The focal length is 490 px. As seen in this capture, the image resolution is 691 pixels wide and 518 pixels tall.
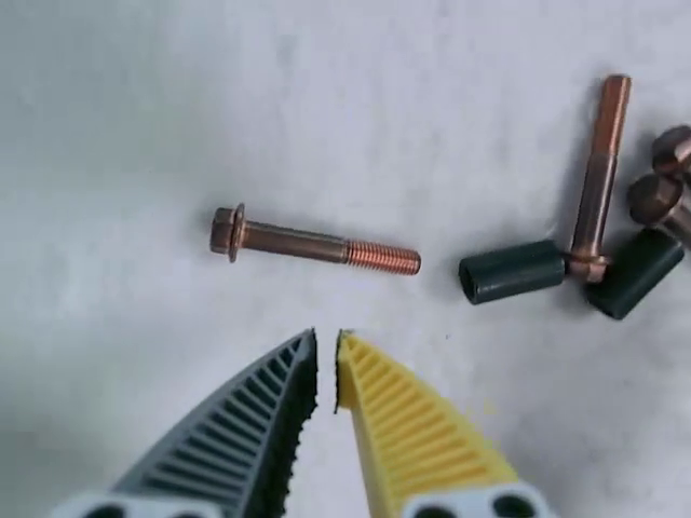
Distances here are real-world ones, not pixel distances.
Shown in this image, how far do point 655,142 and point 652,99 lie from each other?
17 mm

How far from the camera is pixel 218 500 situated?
0.259 ft

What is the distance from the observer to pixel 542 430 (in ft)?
0.681

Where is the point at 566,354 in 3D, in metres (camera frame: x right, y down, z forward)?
(0.091, 0.039, 0.205)

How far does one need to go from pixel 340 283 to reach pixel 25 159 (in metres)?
0.125

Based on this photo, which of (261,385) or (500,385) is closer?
(261,385)

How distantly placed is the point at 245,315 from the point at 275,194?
49mm

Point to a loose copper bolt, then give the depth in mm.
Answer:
[313, 239], 181 mm

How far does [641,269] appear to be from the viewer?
0.190m

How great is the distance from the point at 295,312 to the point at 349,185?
5.5 cm

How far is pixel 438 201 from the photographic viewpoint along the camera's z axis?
19.3cm

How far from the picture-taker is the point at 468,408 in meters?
0.204

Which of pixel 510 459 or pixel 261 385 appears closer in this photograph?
pixel 261 385

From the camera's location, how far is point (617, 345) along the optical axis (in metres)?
0.206

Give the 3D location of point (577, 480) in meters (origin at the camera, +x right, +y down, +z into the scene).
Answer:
(0.099, 0.095, 0.212)

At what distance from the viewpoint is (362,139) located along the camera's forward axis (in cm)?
18.8

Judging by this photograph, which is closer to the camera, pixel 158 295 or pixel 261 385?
pixel 261 385

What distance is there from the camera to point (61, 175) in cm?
18.0
